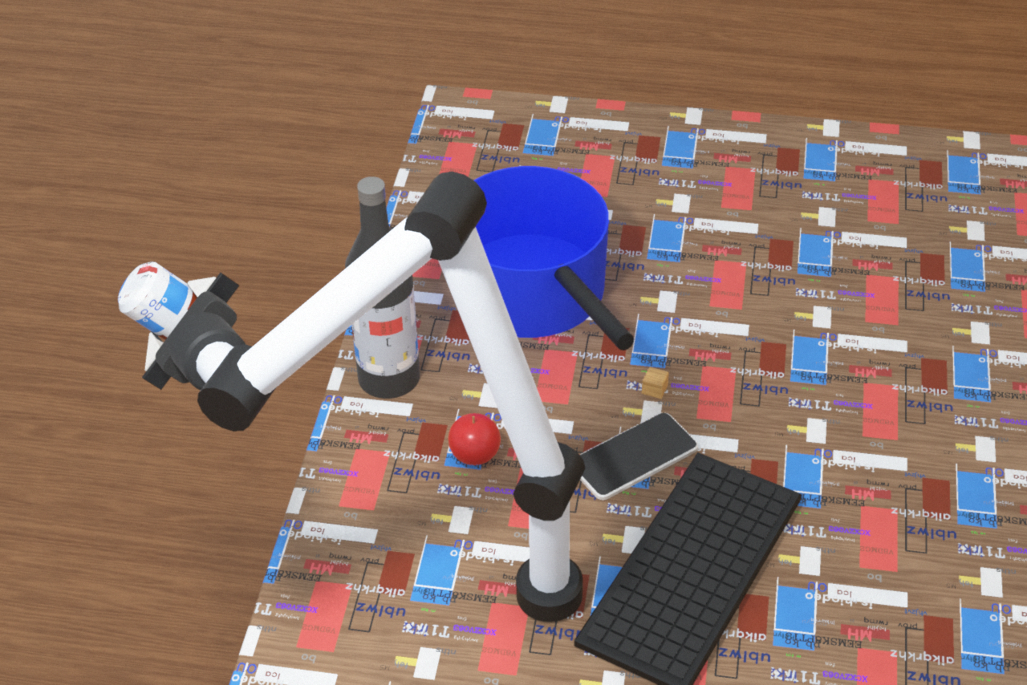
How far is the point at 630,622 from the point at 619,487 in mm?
192

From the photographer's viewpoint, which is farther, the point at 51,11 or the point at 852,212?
the point at 51,11

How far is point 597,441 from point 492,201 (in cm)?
38.2

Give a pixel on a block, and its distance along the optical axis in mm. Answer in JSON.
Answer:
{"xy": [655, 383], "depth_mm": 2037}

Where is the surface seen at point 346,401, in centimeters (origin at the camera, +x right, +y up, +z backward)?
(-20.1, -7.1, -205.6)

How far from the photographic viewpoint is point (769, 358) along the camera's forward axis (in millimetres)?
2097

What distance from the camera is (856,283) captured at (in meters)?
2.191

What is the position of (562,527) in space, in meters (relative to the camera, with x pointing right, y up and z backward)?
(0.049, -0.188, -1.736)

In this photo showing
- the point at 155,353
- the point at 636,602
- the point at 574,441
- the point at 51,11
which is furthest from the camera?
the point at 51,11

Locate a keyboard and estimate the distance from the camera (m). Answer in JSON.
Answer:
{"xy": [688, 573], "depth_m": 1.845}

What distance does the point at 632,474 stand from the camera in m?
1.957

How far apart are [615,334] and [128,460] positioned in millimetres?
1374

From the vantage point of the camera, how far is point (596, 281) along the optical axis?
2.126 metres

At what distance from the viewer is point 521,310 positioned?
209.4 cm

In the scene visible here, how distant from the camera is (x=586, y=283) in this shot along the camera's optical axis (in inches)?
82.76

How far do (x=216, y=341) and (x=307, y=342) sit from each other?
130 millimetres

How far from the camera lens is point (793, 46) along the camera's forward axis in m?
3.887

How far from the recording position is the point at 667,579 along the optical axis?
6.035 ft

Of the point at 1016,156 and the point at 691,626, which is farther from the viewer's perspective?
the point at 1016,156
